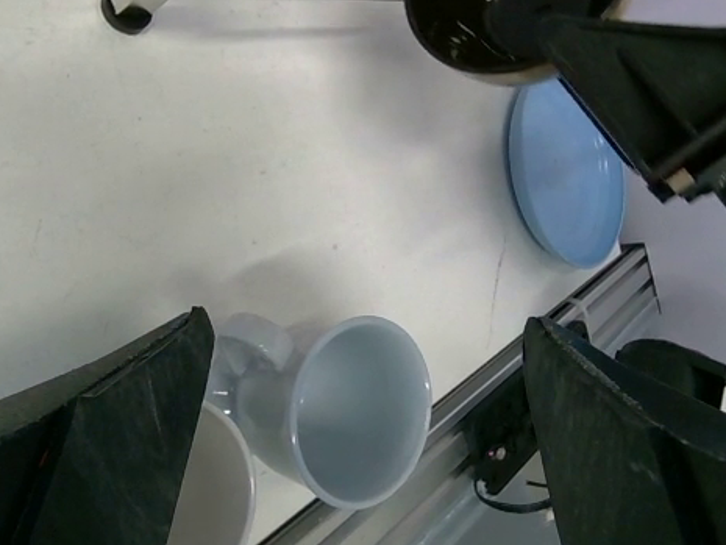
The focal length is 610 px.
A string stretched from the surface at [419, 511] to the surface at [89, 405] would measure 382 millimetres.
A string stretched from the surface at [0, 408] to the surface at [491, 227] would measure 454 millimetres.
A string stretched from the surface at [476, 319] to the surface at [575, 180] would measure 206 millimetres.
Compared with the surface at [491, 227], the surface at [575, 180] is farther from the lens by 88 millimetres.
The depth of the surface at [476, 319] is 494 millimetres.
